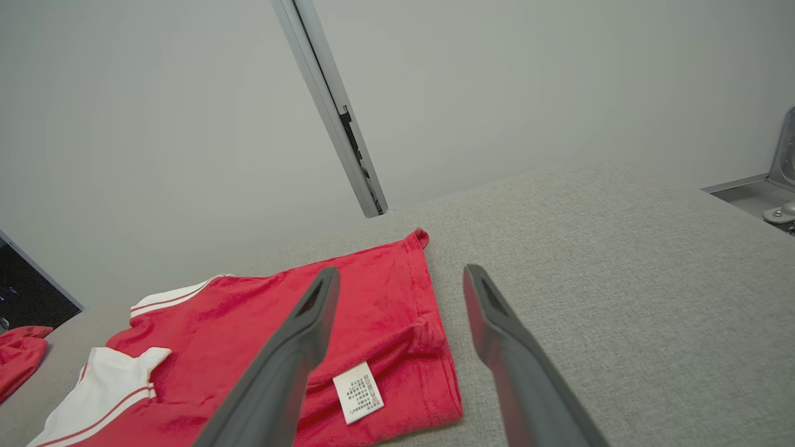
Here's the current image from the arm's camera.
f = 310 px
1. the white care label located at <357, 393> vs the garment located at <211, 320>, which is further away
the garment
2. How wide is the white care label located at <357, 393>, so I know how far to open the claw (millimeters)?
24 millimeters
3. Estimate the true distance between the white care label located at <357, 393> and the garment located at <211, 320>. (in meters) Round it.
0.23 meters
